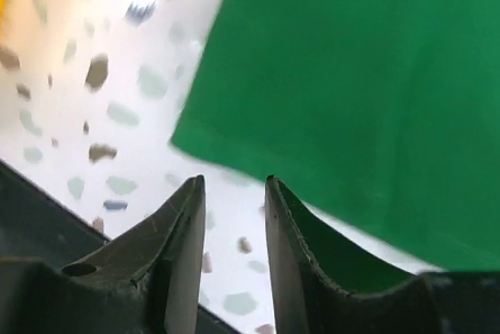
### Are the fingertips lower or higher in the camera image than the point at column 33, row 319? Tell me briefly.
In the camera image, the fingertips appear higher than the point at column 33, row 319.

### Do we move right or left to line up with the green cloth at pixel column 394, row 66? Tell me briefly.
Should be right.

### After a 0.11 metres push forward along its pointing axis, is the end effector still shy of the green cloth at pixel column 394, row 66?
No.

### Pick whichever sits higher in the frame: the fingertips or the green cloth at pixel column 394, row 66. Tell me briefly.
In the frame, the green cloth at pixel column 394, row 66 appears higher than the fingertips.

